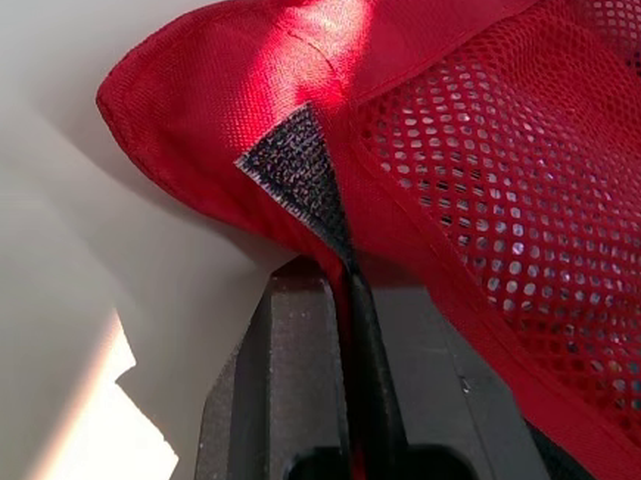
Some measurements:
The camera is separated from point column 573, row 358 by 112mm.
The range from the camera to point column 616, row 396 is 113mm.
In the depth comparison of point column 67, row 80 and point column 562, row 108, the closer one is point column 67, row 80.
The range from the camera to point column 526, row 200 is 120mm.
